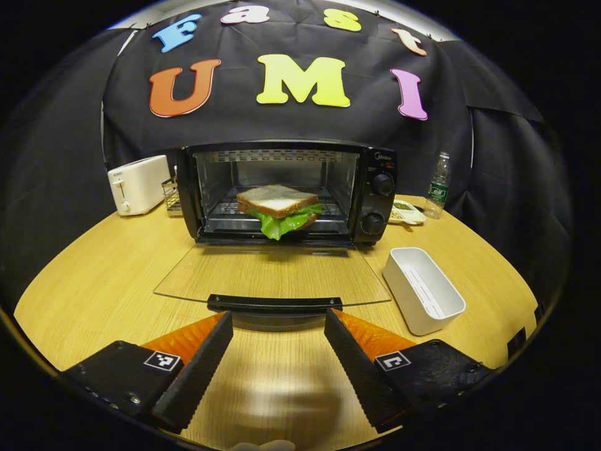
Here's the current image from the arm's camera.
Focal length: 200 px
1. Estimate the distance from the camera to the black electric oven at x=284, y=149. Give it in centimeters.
About 23.8 centimeters
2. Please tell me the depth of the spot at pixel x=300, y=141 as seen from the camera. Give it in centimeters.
About 24.1 centimeters
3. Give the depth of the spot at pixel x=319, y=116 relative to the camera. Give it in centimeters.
About 56.7 centimeters
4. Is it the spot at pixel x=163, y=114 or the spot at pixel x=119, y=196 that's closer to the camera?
The spot at pixel x=119, y=196
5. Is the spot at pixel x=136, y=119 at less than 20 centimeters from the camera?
No
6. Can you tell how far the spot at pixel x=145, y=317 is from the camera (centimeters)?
About 16.1 centimeters
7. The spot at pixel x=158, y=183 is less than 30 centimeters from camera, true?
No
